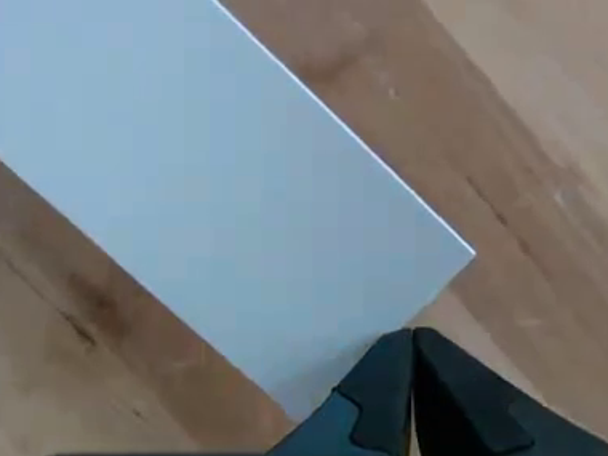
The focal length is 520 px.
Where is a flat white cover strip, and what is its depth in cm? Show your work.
Pixel: (156, 180)
Edge pixels: (70, 220), (241, 25)
Size in pixels = √((241 − 70)² + (220 − 25)²) = 259 px
Actual size ≈ 4.9 cm
Distance = focal length × actual size / size in pixels = 520 × 4.9 / 259 = 9.8 cm
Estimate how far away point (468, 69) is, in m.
0.141
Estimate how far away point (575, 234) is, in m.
0.145
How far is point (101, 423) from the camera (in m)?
0.156
